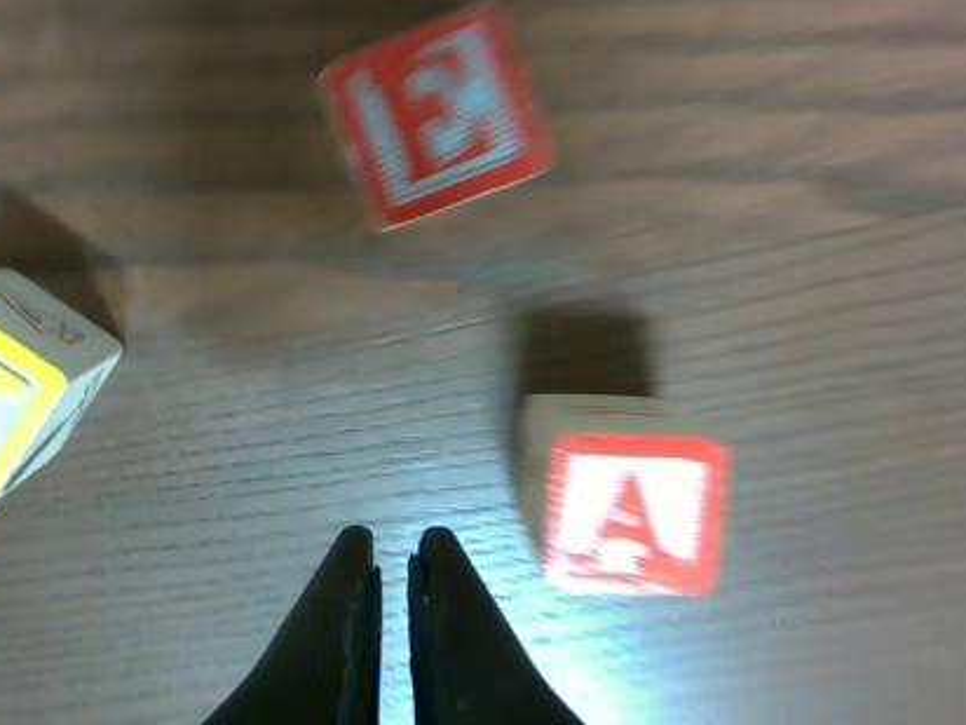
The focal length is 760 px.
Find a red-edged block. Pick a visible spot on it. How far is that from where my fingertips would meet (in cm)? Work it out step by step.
Where the fingertips would meet: at (380, 572), depth ~ 9.5 cm
Red-edged block: at (437, 123), depth ~ 12.6 cm
Ahead = object depth - fingertip depth = 12.6 - 9.5 = 3.1 cm
Right of the fingertips ~ 0.9 cm
Down from the fingertips ~ -6.3 cm
Distance = sqrt(ahead**2 + right**2 + down**2) = sqrt(3.1**2 + 0.9**2 + (-6.3)**2) = 7.1 cm
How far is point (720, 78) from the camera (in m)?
0.157
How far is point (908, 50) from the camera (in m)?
0.157
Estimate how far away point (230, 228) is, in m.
0.158
